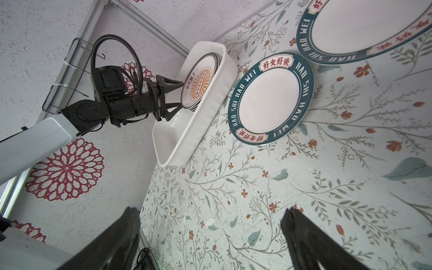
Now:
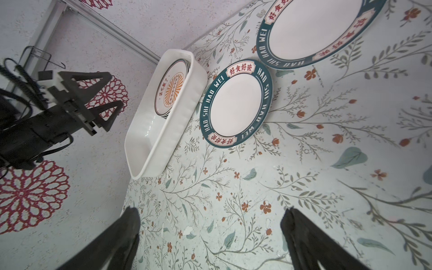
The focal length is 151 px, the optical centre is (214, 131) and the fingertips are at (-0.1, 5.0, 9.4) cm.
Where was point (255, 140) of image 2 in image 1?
[288, 139]
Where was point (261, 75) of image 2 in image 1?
[300, 70]
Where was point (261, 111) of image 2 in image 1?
[298, 109]
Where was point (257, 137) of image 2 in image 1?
[290, 137]
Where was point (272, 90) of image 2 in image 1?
[313, 86]
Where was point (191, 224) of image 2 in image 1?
[214, 216]
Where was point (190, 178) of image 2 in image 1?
[215, 171]
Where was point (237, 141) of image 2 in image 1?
[268, 139]
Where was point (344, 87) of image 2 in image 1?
[408, 87]
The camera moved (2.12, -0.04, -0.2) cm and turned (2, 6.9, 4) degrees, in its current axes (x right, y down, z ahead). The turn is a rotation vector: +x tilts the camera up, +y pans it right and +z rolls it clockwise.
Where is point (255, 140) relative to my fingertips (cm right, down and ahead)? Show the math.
In image 1: (288, 139)
Lens distortion: small
With the camera's turn undone = (288, 139) rotated by (-2, -6.9, -4) degrees = (267, 139)
Disparity in x = 267 − 255 = 12 px
Pixels from centre = 267 − 214 = 53 px
Depth = (focal length × move right − pixels from centre × move ahead) / disparity = (151 × 2.12 − 53 × (-0.2)) / 12 = (320.12 − (-10.6)) / 12 = 330.72 / 12 = 27.6 cm
Right of the camera ≈ 7.4 cm
Down from the camera ≈ 1.5 cm
Offset = (right, down, depth) − fingertips = (7.4, 1.5, 27.6) − (-0.1, 5.0, 9.4) = (7.5, -3.5, 18.2) cm
Between the fingers? no
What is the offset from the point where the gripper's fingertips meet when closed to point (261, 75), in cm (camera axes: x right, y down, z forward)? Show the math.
In image 1: (300, 70)
Lens distortion: small
With the camera's turn undone = (300, 70) rotated by (-2, -6.9, -4) degrees = (273, 74)
Disparity in x = 273 − 261 = 12 px
Pixels from centre = 273 − 214 = 59 px
Depth = (focal length × move right − pixels from centre × move ahead) / disparity = (151 × 2.12 − 59 × (-0.2)) / 12 = (320.12 − (-11.8)) / 12 = 331.92 / 12 = 27.7 cm
Right of the camera ≈ 8.6 cm
Down from the camera ≈ -9.6 cm
Offset = (right, down, depth) − fingertips = (8.6, -9.6, 27.7) − (-0.1, 5.0, 9.4) = (8.7, -14.6, 18.3) cm
Between the fingers? no
